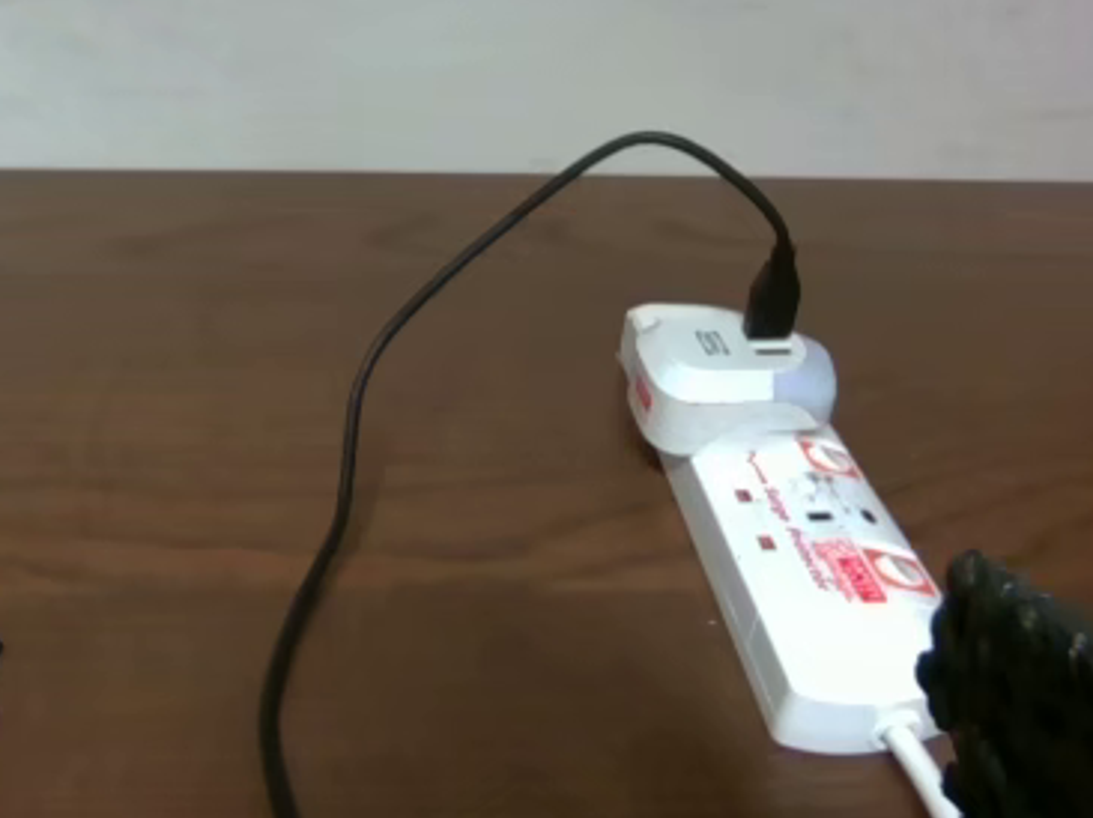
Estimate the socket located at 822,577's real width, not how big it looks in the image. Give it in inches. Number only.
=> 2.5
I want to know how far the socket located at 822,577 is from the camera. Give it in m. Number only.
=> 0.290
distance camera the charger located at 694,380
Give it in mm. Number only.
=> 344
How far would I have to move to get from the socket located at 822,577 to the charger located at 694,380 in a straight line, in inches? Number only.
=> 3.2
